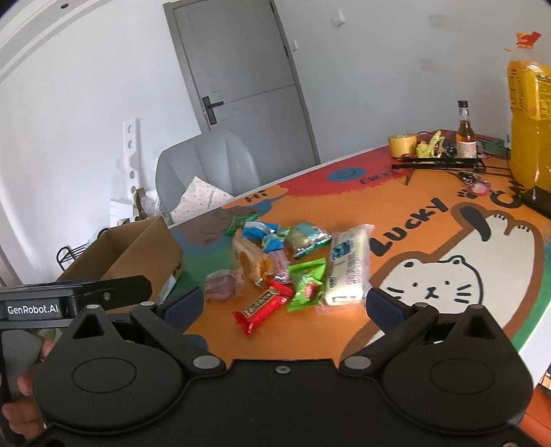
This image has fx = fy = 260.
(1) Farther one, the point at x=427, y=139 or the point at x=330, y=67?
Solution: point at x=330, y=67
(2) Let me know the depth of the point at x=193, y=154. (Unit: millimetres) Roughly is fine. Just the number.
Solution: 1149
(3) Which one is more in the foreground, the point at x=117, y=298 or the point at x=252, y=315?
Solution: point at x=117, y=298
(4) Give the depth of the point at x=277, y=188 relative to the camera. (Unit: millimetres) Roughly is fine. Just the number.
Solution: 630
